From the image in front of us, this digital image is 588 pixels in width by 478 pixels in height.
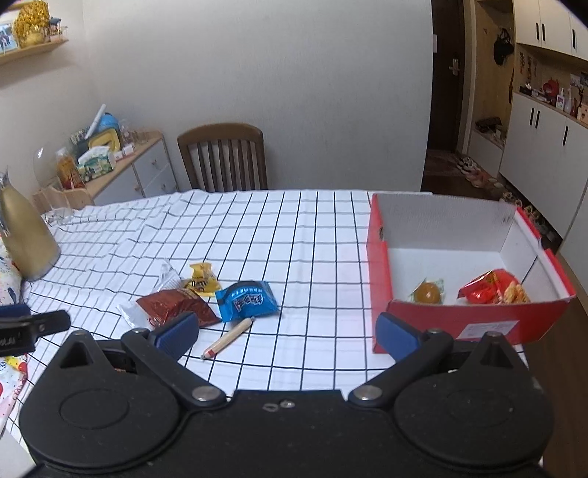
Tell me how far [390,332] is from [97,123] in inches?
55.24

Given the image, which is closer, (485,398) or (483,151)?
(485,398)

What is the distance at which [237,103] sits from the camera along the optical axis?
1.07m

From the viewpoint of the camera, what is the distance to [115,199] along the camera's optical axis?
2.745ft

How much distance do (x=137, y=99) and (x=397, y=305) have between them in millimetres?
1386

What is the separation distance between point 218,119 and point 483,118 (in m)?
2.68

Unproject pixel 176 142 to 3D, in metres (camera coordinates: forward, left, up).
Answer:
(1.187, 0.544, 0.525)

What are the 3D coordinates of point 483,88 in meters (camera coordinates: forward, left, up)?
(1.879, -1.990, 1.646)

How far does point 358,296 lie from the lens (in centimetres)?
38.0

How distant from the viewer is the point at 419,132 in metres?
1.09

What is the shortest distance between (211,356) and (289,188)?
1.11 metres

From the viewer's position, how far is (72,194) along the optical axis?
682mm

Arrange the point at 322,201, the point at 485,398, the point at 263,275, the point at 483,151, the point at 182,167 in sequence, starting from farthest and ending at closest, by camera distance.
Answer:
the point at 483,151
the point at 182,167
the point at 322,201
the point at 263,275
the point at 485,398

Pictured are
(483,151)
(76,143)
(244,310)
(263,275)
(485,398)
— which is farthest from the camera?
(483,151)

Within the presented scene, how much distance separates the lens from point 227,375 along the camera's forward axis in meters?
0.30

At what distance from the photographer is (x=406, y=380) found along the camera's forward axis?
0.199ft

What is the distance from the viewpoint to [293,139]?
1.18 m

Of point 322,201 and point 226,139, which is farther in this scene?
point 226,139

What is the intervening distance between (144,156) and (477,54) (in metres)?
2.98

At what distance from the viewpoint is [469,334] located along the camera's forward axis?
0.26 meters

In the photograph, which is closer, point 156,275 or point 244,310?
point 244,310

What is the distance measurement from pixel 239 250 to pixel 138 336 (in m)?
0.40

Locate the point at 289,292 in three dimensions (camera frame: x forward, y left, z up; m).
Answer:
(0.399, -0.002, -0.062)
